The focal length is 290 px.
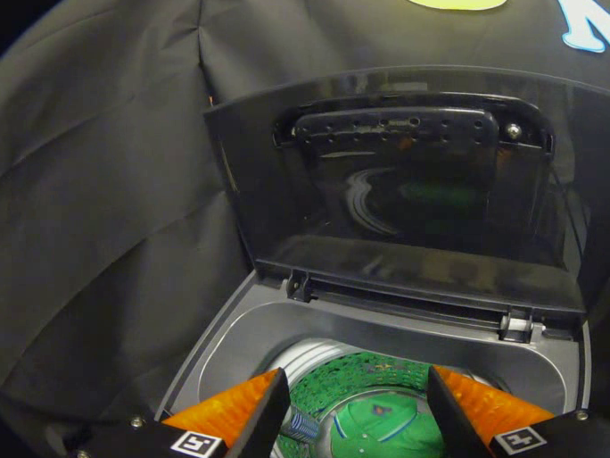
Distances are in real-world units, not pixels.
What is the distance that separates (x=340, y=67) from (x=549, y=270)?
640 millimetres

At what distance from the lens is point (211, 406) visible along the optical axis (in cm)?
9.7

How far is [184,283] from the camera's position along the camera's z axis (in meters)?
0.668

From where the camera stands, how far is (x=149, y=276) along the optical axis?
0.607 metres

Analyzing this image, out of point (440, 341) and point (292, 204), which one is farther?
point (292, 204)

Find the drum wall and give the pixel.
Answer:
(363, 375)

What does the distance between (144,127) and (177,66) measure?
18.7cm

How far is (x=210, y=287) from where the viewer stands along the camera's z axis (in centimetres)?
71.8

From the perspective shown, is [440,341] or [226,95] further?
[226,95]

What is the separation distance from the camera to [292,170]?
0.248m

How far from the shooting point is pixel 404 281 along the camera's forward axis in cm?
26.0

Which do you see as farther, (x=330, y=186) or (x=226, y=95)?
(x=226, y=95)

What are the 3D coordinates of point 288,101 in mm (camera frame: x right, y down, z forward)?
(-17, -113, 208)

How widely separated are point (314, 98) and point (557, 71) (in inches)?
25.83

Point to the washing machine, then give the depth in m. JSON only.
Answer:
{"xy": [247, 339], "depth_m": 0.263}

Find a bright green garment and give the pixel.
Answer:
(383, 446)

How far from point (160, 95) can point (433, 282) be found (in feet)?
2.245

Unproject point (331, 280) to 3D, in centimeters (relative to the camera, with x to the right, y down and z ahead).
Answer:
(2.7, 6.2, 30.0)

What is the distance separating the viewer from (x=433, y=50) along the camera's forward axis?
0.500m

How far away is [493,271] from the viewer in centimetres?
20.6
